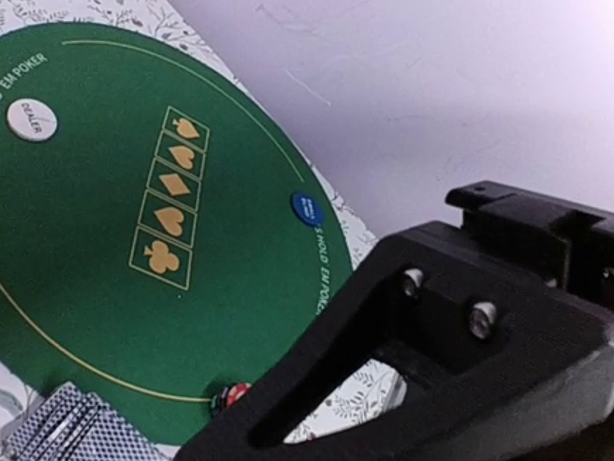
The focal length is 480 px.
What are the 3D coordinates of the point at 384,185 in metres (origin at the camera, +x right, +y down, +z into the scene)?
(0.115, -0.067, 0.704)

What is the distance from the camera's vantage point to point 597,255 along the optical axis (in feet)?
0.285

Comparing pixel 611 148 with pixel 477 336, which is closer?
pixel 477 336

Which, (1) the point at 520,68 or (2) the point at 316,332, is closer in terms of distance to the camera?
(2) the point at 316,332

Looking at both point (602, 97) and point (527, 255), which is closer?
point (527, 255)

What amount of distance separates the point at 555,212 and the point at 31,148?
0.390 meters

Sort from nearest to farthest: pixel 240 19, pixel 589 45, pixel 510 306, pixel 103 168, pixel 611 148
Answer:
pixel 510 306 → pixel 103 168 → pixel 589 45 → pixel 611 148 → pixel 240 19

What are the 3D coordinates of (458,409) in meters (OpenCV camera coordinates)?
(0.023, 0.028, 0.069)

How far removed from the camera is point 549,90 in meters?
0.559

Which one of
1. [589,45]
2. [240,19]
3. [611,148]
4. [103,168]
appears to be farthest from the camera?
[240,19]

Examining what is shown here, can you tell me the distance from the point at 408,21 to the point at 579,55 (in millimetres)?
233

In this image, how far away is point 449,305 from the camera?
9.0 cm

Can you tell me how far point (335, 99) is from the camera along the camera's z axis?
2.242 feet

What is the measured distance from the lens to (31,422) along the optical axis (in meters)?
0.240

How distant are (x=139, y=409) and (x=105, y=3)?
495 mm

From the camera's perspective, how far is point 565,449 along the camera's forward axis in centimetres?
8.6

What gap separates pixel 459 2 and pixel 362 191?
311 mm

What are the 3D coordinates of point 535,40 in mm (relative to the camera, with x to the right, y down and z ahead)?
(292, -249, 541)

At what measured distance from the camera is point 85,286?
329mm

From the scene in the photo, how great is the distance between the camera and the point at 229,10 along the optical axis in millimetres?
691

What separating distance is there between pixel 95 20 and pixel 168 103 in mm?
148

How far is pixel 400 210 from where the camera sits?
708mm

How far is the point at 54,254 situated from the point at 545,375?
0.341 m
